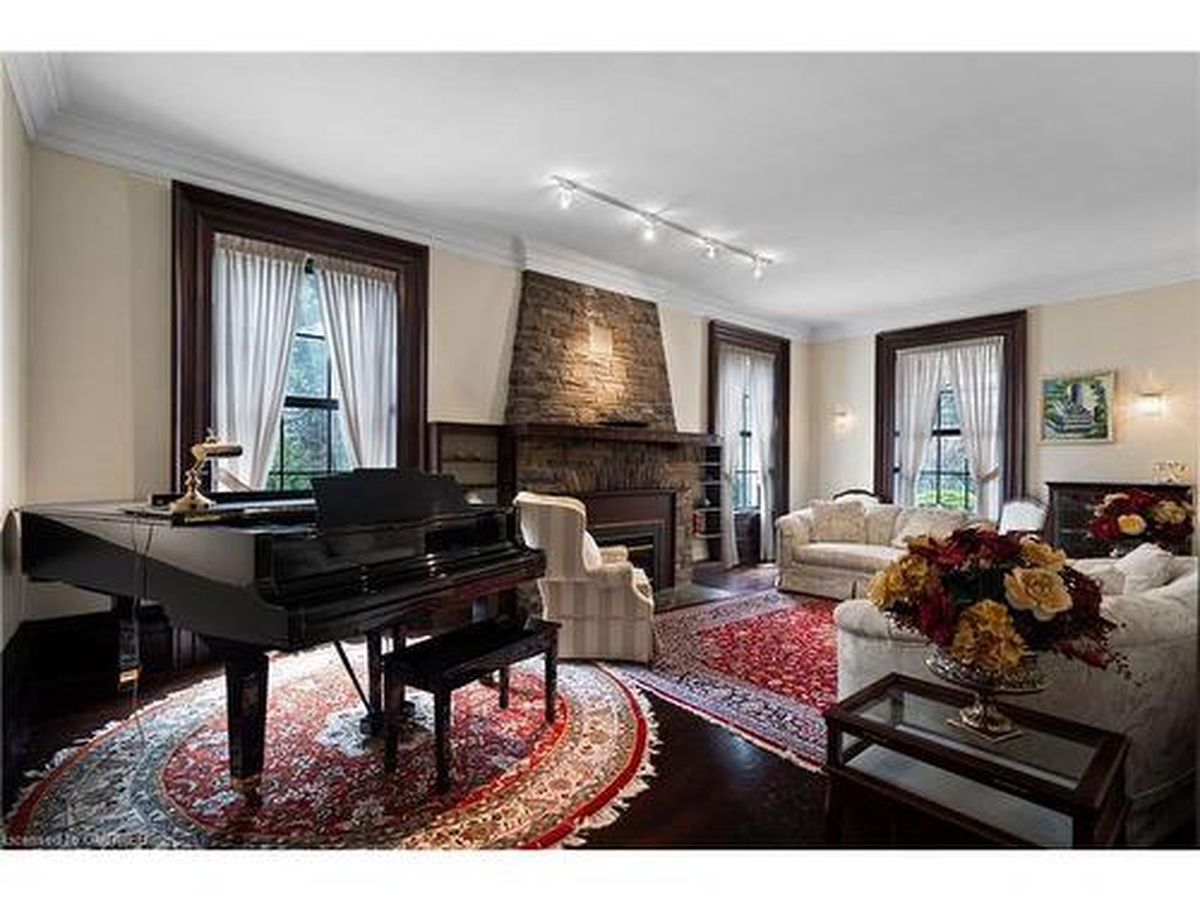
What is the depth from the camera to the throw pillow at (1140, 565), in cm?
258.0
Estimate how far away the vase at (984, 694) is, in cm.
171.9
